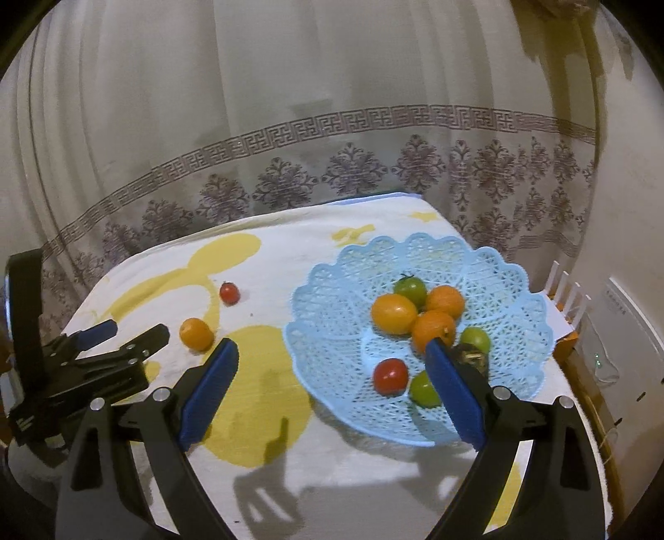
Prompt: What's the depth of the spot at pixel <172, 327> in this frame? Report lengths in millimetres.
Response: 299

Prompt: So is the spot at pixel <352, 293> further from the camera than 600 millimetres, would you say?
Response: No

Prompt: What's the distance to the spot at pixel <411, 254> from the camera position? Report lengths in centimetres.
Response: 26.7

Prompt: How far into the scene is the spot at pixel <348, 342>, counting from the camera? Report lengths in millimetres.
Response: 223

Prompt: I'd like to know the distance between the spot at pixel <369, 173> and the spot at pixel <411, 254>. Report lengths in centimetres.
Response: 33.6

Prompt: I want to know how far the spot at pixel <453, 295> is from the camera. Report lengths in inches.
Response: 8.4

